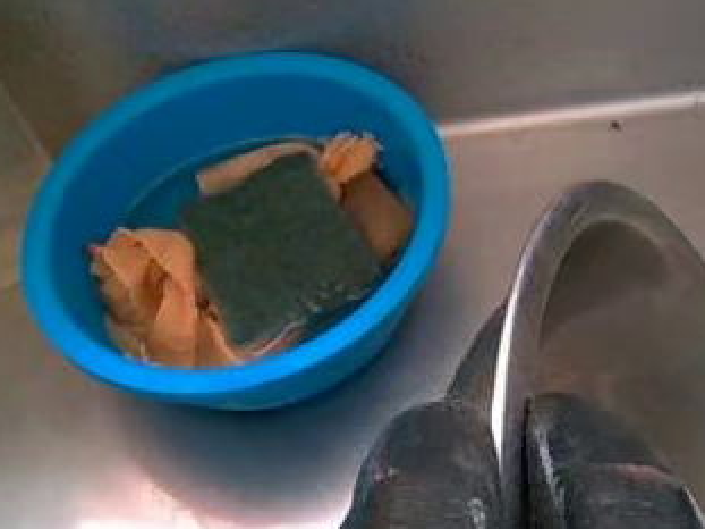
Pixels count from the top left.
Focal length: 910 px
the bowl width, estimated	16.3 cm
